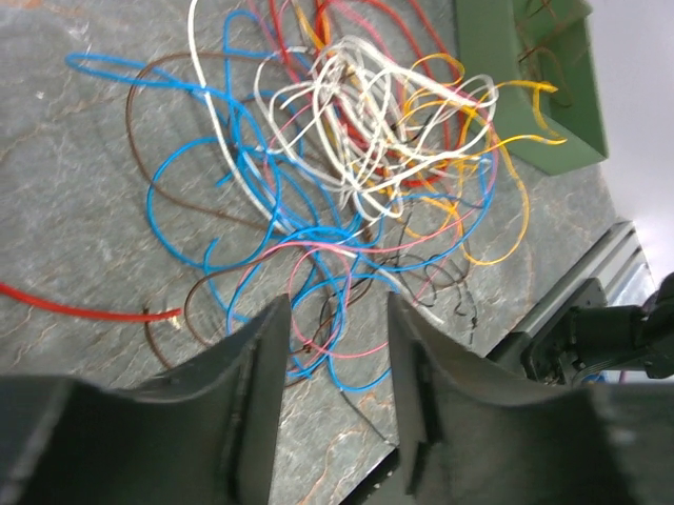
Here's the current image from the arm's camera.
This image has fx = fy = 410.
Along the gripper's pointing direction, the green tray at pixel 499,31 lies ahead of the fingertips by 0.305 m.
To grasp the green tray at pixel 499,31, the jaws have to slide right.
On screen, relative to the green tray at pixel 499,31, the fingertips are lower.
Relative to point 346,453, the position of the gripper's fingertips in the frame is higher.
